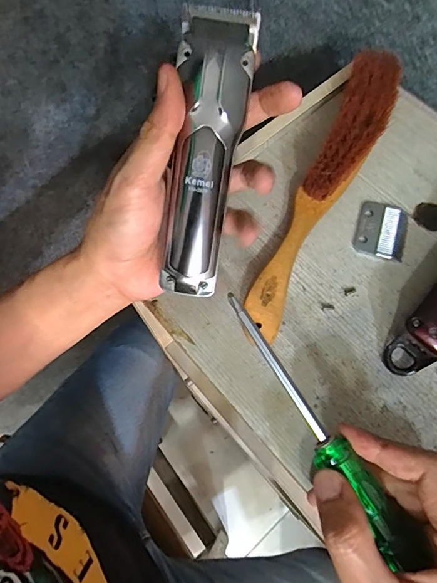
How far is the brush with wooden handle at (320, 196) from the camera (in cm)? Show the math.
Opposite edges: (388, 53), (262, 333)
Physical span ≈ 23.8 cm
Span in pixels = √((388 - 262)² + (333 - 53)²) = 307 px
Focal length ≈ 400 px
Depth = focal length × physical span / span in pixels = 400 × 23.8 / 307 = 31.0 cm
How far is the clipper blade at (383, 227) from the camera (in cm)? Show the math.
Opposite edges: (387, 204), (375, 257)
Physical span ≈ 4.3 cm
Span in pixels = √((387 - 375)² + (257 - 204)²) = 54 px
Depth = focal length × physical span / span in pixels = 400 × 4.3 / 54 = 31.9 cm
